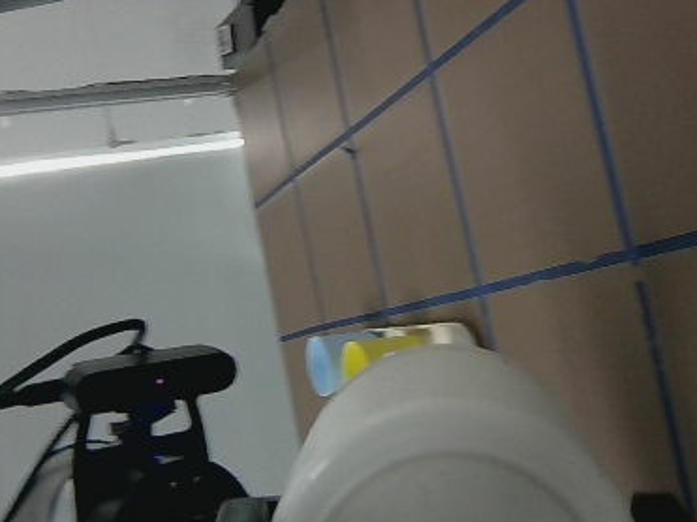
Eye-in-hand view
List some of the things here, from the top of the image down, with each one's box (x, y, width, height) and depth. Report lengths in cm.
1. light blue cup: [306, 330, 72, 66]; 109.8 cm
2. yellow cup: [342, 334, 86, 47]; 98.2 cm

